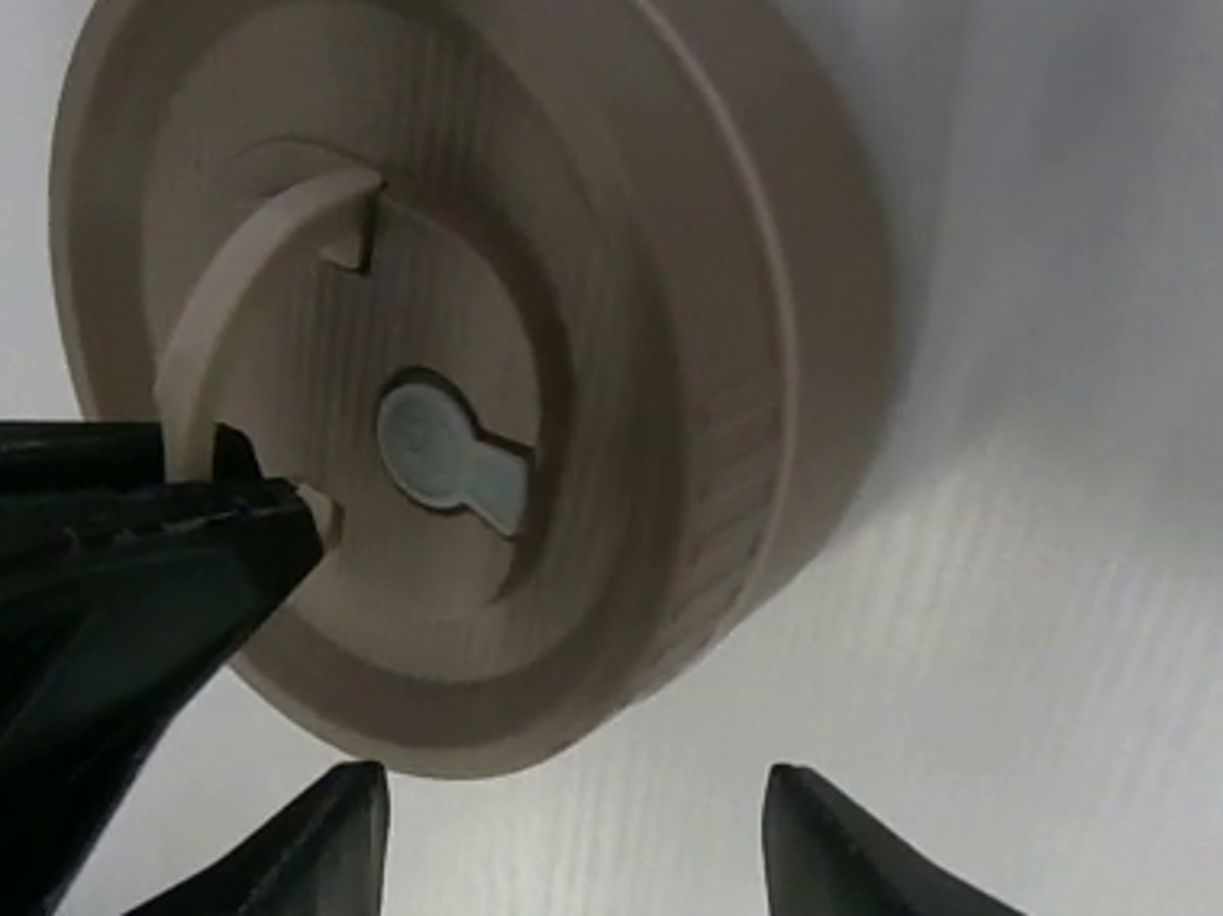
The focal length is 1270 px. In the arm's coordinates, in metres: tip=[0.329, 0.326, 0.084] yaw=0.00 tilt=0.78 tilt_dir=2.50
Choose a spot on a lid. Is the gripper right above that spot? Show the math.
Lid: pixel (463, 191)
Where the gripper would land: (858, 592)
Gap right in the image ≈ -0.022 m
Gap up in the image ≈ 0.065 m
Image right, in the arm's axes = (cos(yaw), sin(yaw)) = (cos(0.00), sin(0.00)) = (1.000, 0.000)
Image up, in the arm's axes = (-sin(yaw), cos(yaw)) = (0.000, 1.000)
Move = gap right × image right + gap up × image up = -0.022 × (1.000, 0.000) + 0.065 × (0.000, 1.000) = (-0.022, 0.065) m
Target = tip + move = (0.329, 0.326) + (-0.022, 0.065) = (0.307, 0.391) m
Length of the move = √((-0.022)² + 0.065²) = 0.069 m
Lined up (within 0.02 m)? 0.069 ≥ 0.02, so no
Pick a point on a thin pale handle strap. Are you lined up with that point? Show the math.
Thin pale handle strap: pixel (311, 214)
Where the gripper would land: (858, 592)
Gap right in the image ≈ -0.039 m
Gap up in the image ≈ 0.062 m
Image right, in the arm's axes = (cos(yaw), sin(yaw)) = (cos(0.00), sin(0.00)) = (1.000, 0.000)
Image up, in the arm's axes = (-sin(yaw), cos(yaw)) = (0.000, 1.000)
Move = gap right × image right + gap up × image up = -0.039 × (1.000, 0.000) + 0.062 × (0.000, 1.000) = (-0.039, 0.062) m
Target = tip + move = (0.329, 0.326) + (-0.039, 0.062) = (0.290, 0.388) m
Length of the move = √((-0.039)² + 0.062²) = 0.073 m
Lined up (within 0.02 m)? 0.073 ≥ 0.02, so no
